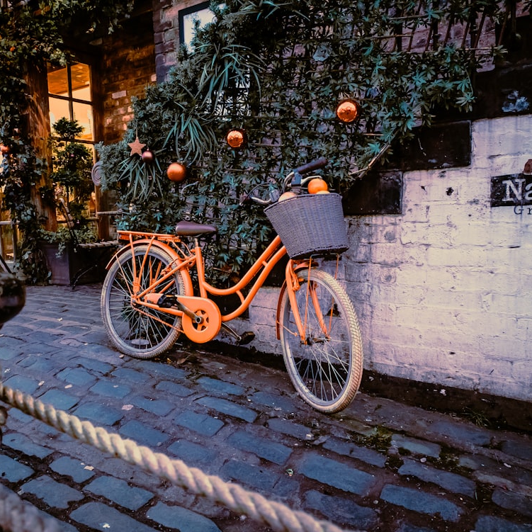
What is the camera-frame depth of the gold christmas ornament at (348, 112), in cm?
262.5
